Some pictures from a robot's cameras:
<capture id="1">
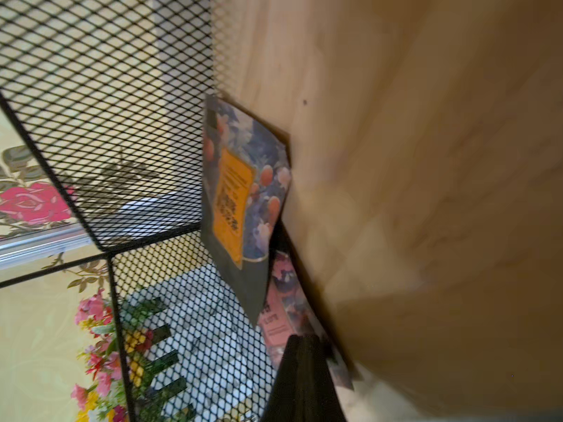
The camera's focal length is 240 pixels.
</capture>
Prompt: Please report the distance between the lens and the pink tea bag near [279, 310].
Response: 11.2 cm

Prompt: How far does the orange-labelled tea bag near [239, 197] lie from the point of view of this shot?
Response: 11.2 cm

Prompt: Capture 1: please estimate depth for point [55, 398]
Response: 46.5 cm

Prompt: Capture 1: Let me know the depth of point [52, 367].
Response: 48.3 cm

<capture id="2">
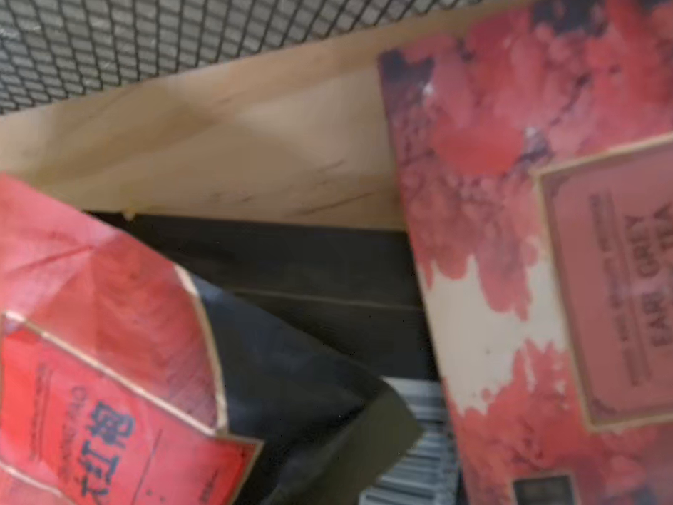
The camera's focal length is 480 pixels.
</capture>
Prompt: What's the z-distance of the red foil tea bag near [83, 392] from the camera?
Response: 7.7 cm

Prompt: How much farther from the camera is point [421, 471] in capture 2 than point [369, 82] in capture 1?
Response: 3.8 cm

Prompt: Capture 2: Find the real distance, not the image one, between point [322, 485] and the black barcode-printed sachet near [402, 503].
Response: 1.6 cm

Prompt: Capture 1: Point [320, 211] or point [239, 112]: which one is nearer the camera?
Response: Point [320, 211]

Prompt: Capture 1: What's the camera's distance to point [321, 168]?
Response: 6.9 cm

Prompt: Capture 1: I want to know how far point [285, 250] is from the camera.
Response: 10.4 cm

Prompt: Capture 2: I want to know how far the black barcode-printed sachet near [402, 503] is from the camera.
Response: 8.7 cm

